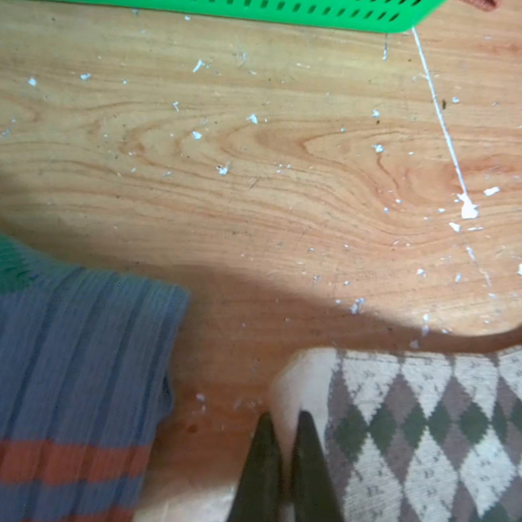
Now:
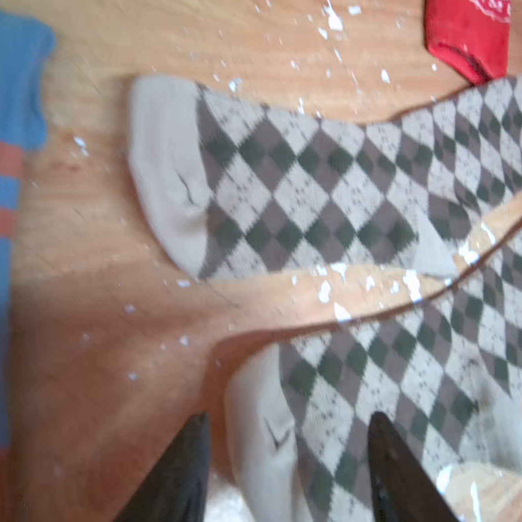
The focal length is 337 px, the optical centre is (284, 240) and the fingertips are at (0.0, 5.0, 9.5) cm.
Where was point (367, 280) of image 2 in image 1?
out of view
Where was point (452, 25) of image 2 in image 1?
out of view
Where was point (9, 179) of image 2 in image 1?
[135, 479]
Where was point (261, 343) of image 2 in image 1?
out of view
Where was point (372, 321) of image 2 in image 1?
out of view
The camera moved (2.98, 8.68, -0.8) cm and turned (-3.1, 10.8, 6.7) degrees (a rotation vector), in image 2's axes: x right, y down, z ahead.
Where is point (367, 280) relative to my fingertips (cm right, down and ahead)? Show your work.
Match in image 1: out of view, so can't triangulate
Depth by eye: about 17.2 cm
Right of the camera: about 4.3 cm
Down from the camera: about 1.9 cm
From the fingertips = (right, down, depth) - fingertips = (4.3, 1.9, 17.2) - (0.0, 5.0, 9.5) = (4.3, -3.1, 7.7) cm
Between the fingers? no
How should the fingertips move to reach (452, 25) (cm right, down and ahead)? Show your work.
Match in image 1: out of view, so can't triangulate
Depth by eye: about 23.4 cm
Right of the camera: about 11.7 cm
Down from the camera: about -14.0 cm
From the fingertips = (right, down, depth) - fingertips = (11.7, -14.0, 23.4) - (0.0, 5.0, 9.5) = (11.7, -19.0, 13.9) cm
Between the fingers? no
